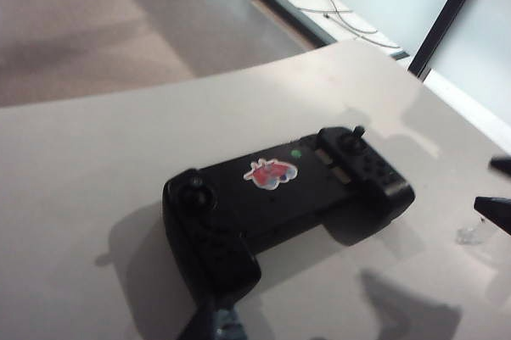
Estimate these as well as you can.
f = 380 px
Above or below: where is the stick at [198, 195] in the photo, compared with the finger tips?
In the photo, the stick at [198, 195] is above the finger tips.
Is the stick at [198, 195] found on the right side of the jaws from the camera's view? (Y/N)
N
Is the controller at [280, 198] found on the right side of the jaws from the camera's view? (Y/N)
Y
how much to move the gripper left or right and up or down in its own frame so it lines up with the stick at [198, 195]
Go 1.4 inches left and 3.6 inches down.
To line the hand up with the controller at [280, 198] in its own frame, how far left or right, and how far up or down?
Move 1.2 inches right and 4.4 inches down.
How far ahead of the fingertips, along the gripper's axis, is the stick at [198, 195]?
That'd be 7.1 inches.
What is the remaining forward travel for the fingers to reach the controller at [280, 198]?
8.1 inches from the fingertips.
